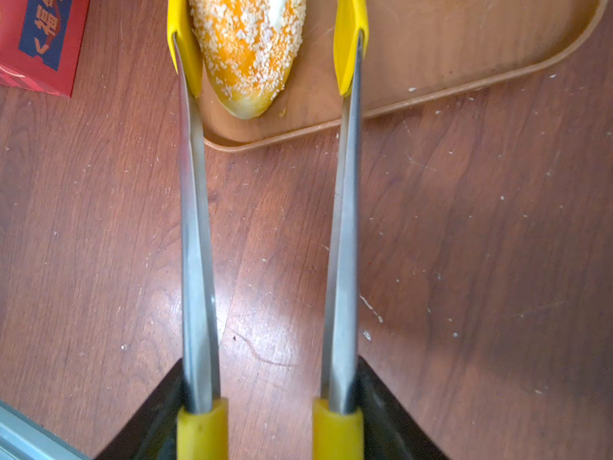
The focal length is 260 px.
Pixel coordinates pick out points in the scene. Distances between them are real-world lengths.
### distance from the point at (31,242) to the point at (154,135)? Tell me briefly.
It comes to 13.8 cm.

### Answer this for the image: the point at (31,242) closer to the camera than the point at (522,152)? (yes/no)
No.

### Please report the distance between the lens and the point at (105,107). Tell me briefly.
The depth is 17.8 cm.

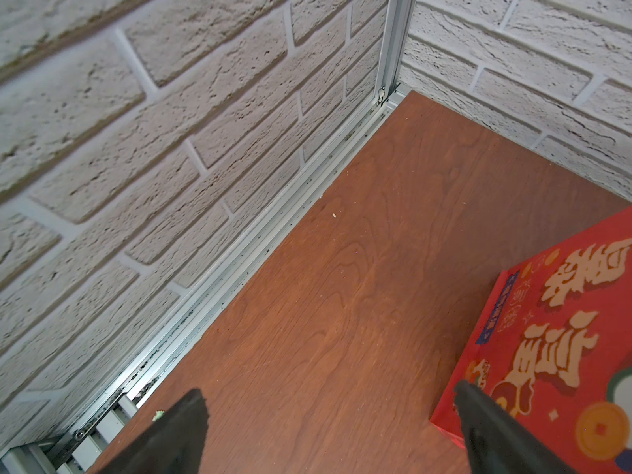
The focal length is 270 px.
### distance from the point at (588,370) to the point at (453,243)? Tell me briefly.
It comes to 24.2 cm.

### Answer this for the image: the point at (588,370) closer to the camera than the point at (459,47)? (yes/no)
Yes.

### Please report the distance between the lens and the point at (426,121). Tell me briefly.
The depth is 46.6 cm.

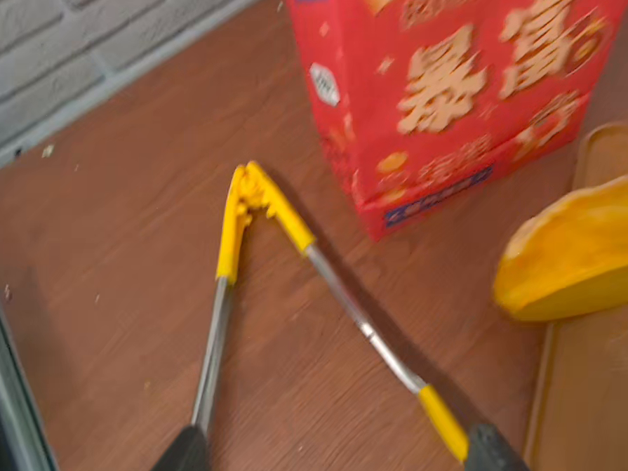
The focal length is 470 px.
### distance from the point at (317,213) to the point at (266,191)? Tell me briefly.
It comes to 4.9 cm.

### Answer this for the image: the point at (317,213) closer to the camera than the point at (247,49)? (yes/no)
Yes.

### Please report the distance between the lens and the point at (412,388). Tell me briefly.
The depth is 34.4 cm.

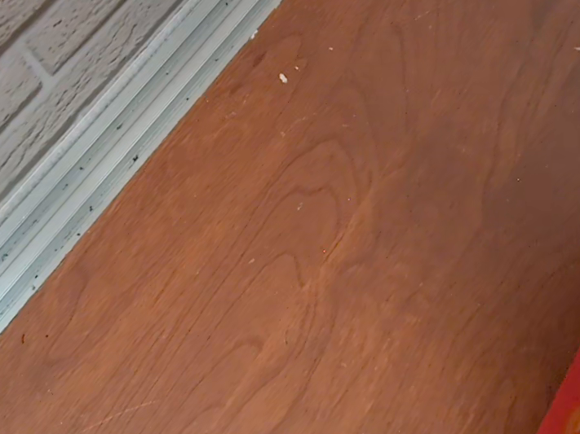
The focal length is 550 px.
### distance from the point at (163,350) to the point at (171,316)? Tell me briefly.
It comes to 1.8 cm.

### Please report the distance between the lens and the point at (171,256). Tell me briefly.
The depth is 33.3 cm.

